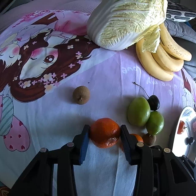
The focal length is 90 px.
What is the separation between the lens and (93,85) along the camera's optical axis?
0.153 m

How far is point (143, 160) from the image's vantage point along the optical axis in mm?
52

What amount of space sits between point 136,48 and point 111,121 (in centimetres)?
16.8

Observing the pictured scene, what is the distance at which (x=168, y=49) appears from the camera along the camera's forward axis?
145 millimetres

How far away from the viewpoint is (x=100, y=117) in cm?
13.9

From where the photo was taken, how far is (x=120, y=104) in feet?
0.502

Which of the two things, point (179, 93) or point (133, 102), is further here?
point (179, 93)

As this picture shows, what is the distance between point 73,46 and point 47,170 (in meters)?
0.205

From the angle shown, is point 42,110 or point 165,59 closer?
point 42,110

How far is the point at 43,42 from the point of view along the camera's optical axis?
15.4 centimetres

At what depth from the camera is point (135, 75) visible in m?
0.180

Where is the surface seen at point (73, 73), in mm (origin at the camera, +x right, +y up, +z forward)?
(-42, 42, 152)

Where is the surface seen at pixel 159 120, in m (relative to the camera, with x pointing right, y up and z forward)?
(0.103, -0.036, 0.126)

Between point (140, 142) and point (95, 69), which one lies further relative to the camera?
point (95, 69)

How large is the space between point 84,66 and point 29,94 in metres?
0.109

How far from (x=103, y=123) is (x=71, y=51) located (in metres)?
0.149

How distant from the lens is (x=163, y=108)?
0.176 meters
